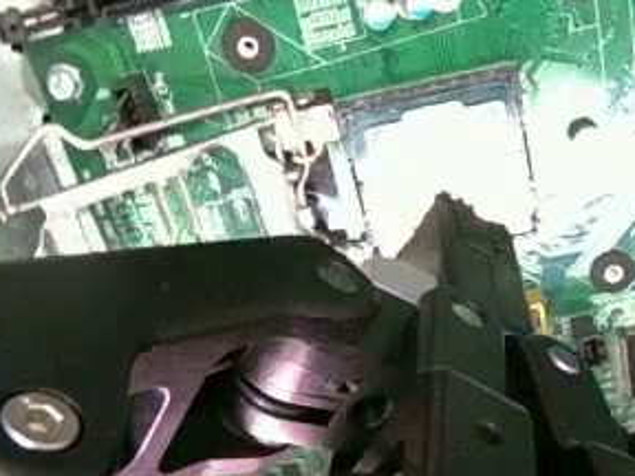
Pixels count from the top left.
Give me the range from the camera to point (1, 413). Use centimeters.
~7.3 cm
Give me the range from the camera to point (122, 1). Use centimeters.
~19.8 cm
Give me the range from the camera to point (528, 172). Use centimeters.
~20.8 cm
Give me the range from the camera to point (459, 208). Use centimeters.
~16.7 cm
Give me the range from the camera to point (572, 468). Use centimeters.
~10.1 cm
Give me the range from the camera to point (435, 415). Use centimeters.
~9.1 cm
